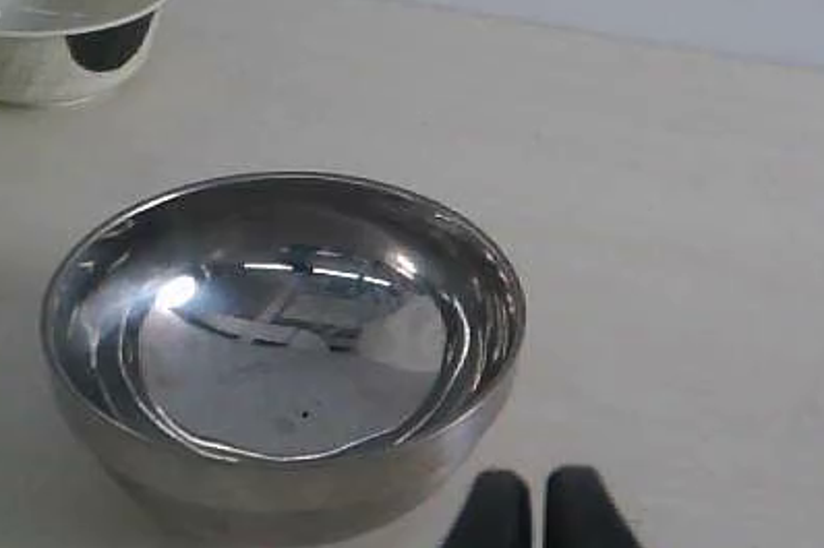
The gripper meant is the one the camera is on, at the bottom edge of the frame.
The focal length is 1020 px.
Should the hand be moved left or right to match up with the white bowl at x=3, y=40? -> left
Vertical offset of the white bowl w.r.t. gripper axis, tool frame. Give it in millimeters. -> up by 10
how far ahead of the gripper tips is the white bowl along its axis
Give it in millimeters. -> 354
